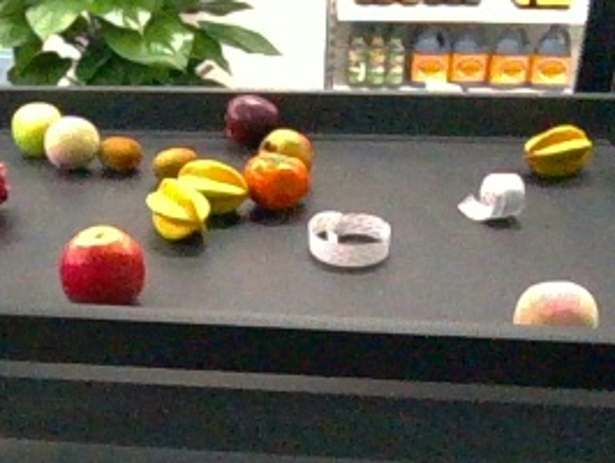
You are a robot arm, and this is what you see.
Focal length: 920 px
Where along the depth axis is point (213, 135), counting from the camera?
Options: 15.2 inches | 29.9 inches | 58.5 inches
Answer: 58.5 inches
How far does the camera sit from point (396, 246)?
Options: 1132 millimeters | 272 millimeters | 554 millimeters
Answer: 1132 millimeters
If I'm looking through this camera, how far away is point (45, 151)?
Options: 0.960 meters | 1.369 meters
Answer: 1.369 meters
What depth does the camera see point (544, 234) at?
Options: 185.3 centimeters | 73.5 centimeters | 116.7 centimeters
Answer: 116.7 centimeters
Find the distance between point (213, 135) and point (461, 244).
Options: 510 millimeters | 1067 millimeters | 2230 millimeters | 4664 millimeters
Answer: 510 millimeters
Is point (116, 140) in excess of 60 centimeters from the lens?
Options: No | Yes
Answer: Yes
